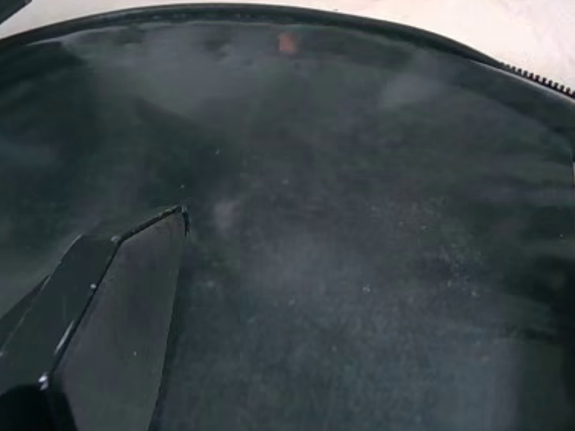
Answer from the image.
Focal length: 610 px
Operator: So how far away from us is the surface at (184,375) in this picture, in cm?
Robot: 10.4 cm
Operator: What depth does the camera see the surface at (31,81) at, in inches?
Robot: 5.6 in
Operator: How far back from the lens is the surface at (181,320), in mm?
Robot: 110 mm
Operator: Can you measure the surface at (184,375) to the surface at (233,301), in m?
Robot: 0.015 m
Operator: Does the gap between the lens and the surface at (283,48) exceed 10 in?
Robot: no
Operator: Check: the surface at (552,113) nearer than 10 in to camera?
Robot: yes
